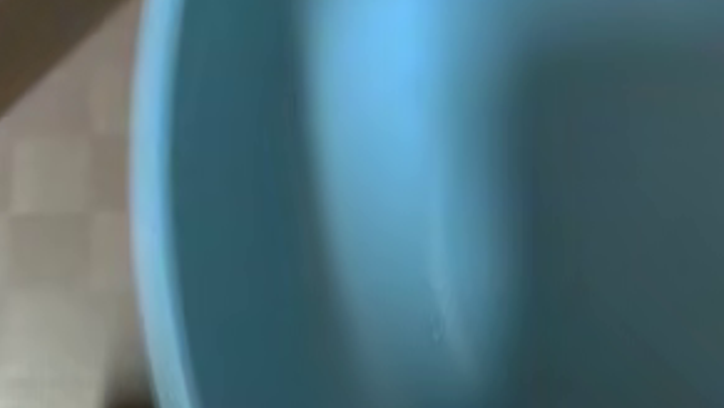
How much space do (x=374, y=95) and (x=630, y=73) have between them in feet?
0.15

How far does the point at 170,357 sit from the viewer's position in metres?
0.08

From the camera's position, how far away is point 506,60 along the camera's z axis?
0.14 meters

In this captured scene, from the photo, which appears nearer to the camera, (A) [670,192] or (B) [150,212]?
(B) [150,212]

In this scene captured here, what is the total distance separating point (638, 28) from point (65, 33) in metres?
0.10

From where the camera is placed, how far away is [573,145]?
0.14m

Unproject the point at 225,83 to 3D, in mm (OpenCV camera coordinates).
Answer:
(-17, -15, 98)

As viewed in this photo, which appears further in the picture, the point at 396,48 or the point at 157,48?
the point at 396,48

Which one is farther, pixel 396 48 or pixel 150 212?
pixel 396 48

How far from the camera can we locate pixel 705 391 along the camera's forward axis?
0.14 metres

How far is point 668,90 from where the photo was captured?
5.63 inches

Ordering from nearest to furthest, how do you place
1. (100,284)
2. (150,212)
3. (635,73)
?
(150,212) → (100,284) → (635,73)

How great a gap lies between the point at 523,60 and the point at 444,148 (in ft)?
0.07

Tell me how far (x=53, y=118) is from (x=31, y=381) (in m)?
0.04

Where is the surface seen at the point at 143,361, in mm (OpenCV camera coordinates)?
(-34, 24, 119)

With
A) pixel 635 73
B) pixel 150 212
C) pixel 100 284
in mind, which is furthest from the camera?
pixel 635 73

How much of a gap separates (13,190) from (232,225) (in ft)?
0.15

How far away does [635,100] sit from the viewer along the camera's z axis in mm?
141

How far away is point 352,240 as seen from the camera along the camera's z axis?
0.12 metres

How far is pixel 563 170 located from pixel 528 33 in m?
0.02

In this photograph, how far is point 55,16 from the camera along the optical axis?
12.6 cm

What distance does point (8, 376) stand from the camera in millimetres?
115

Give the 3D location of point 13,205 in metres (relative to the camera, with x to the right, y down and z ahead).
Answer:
(-0.054, 0.000, 0.120)
